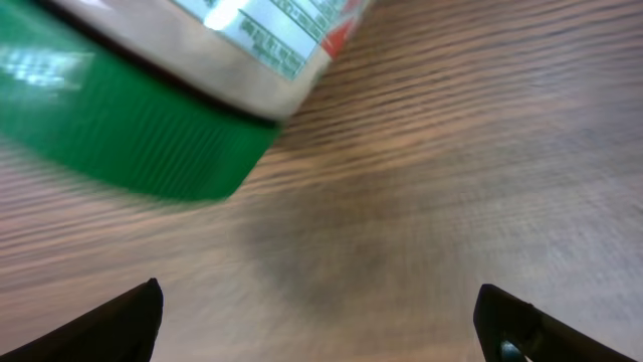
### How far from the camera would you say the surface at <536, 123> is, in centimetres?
11.4

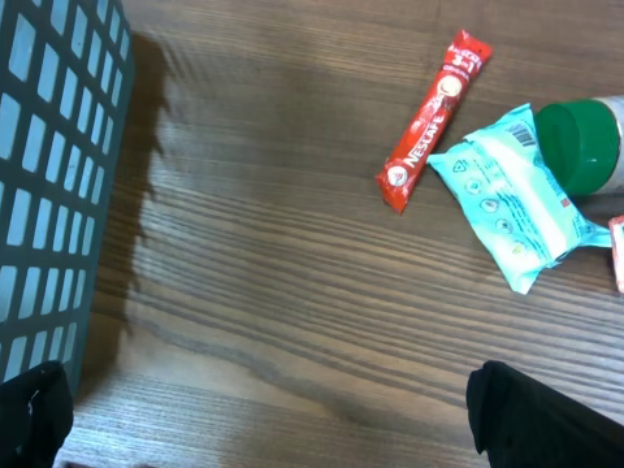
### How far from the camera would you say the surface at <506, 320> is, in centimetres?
33.3

